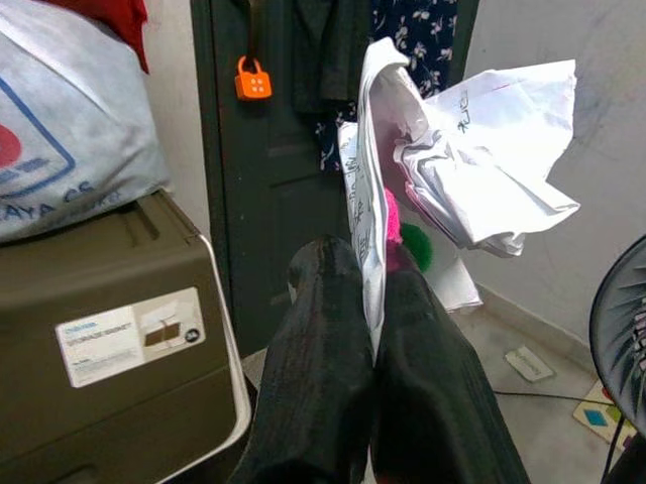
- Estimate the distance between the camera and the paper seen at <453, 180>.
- Looks like 9.8 centimeters.
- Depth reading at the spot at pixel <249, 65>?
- 79.5 centimeters.
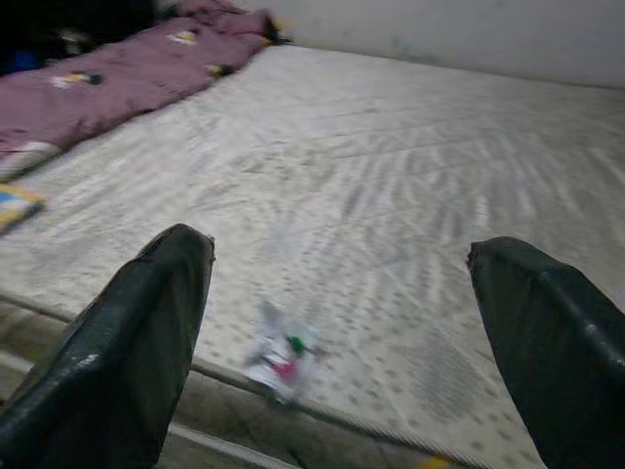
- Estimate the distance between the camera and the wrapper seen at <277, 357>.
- Looks like 38.2 centimeters.
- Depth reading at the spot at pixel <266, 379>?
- 35.7 centimeters.
